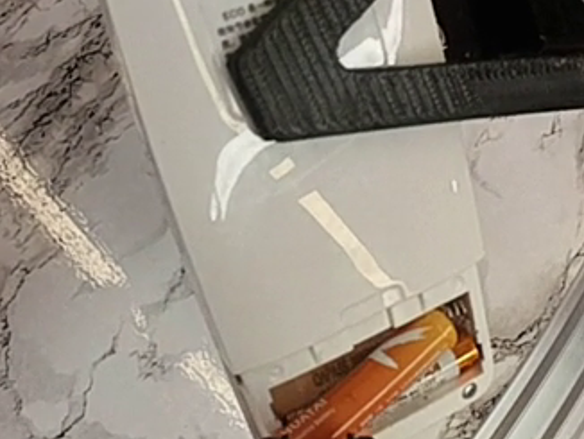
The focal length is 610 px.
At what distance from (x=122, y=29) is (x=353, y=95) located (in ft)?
0.119

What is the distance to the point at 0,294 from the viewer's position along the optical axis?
0.238 meters

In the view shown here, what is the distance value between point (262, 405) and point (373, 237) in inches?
1.43

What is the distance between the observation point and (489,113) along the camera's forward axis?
0.095m

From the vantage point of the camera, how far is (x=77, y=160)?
25.6cm

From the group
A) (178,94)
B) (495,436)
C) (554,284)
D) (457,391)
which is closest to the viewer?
(178,94)

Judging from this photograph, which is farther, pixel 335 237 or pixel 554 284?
pixel 554 284

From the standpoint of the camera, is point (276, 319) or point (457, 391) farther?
point (457, 391)

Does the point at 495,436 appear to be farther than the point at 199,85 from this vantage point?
Yes

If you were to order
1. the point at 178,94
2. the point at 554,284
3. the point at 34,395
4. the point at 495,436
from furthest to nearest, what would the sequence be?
the point at 554,284
the point at 495,436
the point at 34,395
the point at 178,94

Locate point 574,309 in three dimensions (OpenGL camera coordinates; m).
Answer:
(0.161, -0.055, -0.321)

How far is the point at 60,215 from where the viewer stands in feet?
0.821

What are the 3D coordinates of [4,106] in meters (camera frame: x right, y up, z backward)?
(-0.130, 0.048, -0.249)

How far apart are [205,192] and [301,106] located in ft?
0.065

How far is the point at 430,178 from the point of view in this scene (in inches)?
4.19

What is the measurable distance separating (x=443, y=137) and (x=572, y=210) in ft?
0.864

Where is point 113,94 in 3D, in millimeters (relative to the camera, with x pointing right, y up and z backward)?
(-82, 56, -264)

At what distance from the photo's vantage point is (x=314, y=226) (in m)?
0.100

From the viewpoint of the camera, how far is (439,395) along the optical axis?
123 mm

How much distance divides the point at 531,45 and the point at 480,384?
0.073m

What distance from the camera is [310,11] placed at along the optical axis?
85mm

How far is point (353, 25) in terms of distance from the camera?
92 mm

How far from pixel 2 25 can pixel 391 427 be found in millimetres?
244
